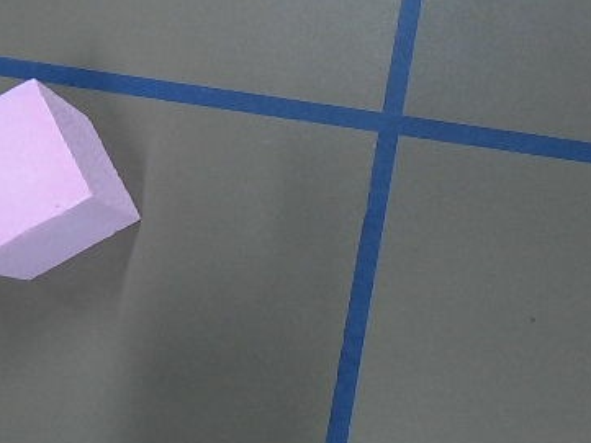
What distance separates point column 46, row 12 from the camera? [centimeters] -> 39.7
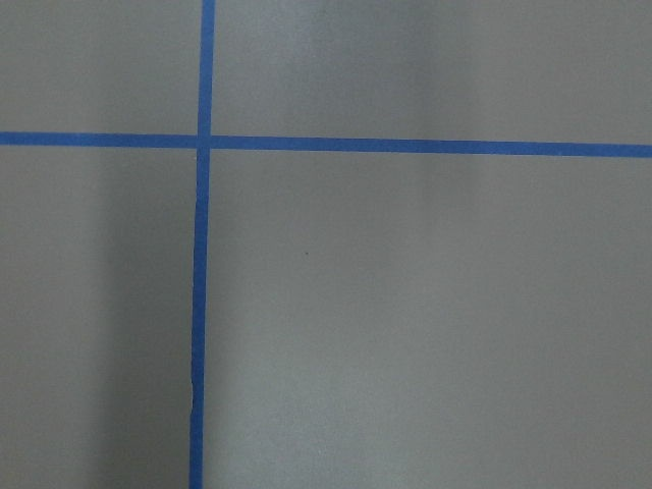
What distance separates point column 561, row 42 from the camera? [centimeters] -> 36.2
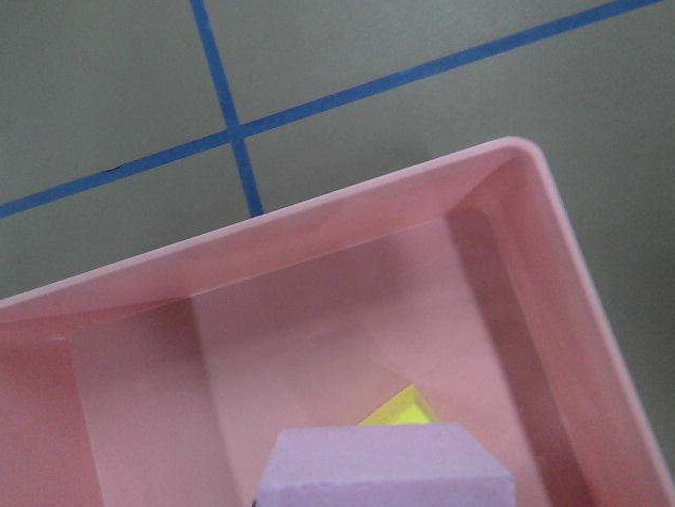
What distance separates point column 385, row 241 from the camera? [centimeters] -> 32.4
